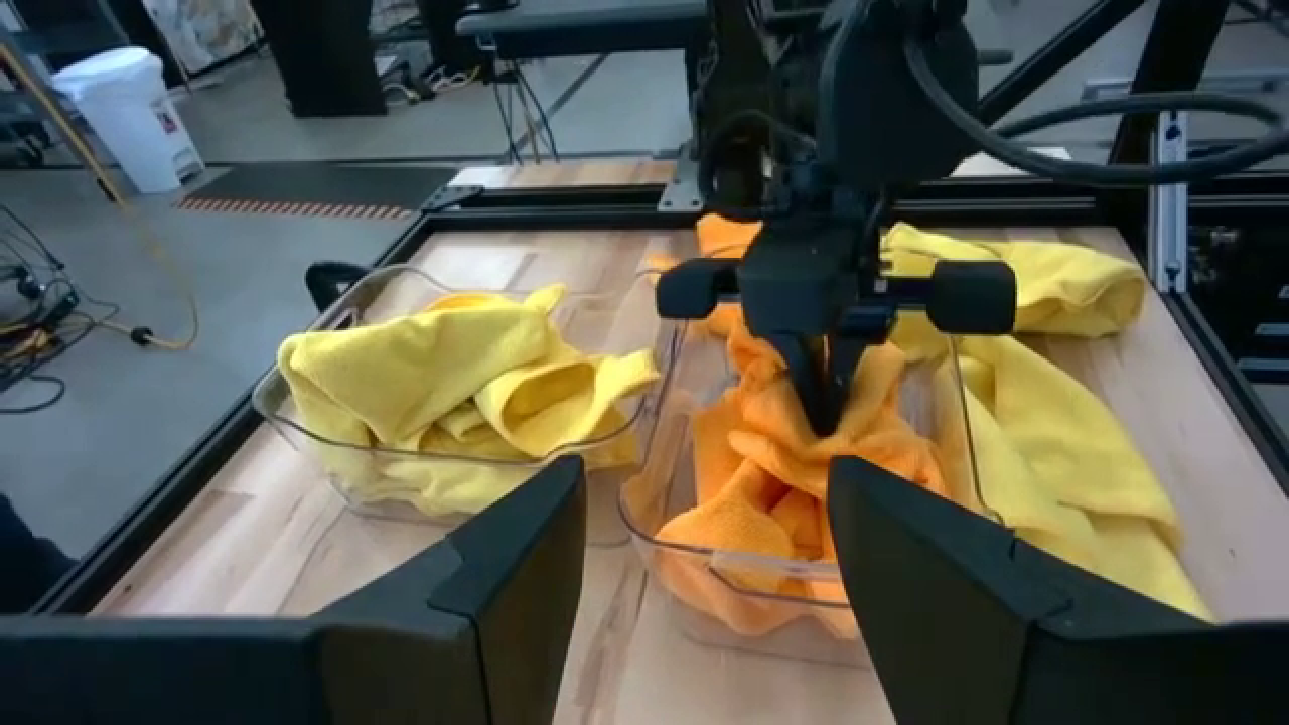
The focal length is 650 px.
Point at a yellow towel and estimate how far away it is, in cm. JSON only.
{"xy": [458, 381], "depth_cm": 41.0}
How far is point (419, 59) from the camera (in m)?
4.460
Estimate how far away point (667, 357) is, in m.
0.545
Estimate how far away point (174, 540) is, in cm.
45.9
